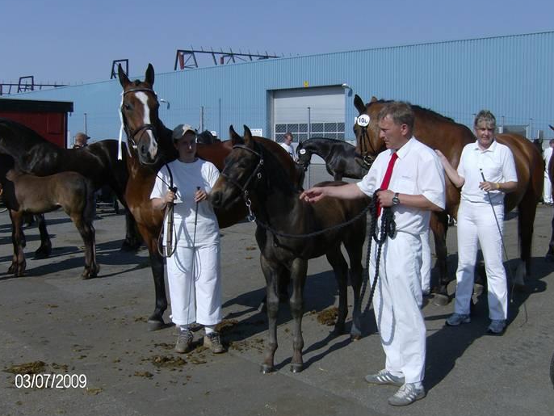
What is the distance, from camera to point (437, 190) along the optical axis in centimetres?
437

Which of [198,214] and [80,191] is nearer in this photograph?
[198,214]

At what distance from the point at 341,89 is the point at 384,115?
28534mm

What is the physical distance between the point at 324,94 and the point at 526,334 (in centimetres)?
2808

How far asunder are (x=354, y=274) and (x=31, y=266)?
6.12 metres

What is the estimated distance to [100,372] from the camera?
517cm

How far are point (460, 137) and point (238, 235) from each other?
6479 mm

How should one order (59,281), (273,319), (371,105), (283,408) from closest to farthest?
(283,408) < (273,319) < (371,105) < (59,281)

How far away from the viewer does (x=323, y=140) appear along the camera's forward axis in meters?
14.9

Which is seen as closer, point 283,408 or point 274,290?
point 283,408

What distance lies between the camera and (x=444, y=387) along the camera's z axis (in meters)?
4.77

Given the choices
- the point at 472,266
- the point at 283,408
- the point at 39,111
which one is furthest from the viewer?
the point at 39,111

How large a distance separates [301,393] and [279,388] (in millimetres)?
215

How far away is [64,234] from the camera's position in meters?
13.3

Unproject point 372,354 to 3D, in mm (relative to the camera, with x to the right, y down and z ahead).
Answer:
(872, 1333, 5558)

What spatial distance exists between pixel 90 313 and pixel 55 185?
2755 mm

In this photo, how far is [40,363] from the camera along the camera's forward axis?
17.3ft

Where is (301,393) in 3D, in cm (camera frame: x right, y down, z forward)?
(19, 143, 468)

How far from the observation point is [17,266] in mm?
9127

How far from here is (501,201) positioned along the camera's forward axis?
241 inches

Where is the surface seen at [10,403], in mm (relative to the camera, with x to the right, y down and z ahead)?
(-1972, 1448, 4503)

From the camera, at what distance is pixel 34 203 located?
9.06 m

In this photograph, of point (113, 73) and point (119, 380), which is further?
point (113, 73)
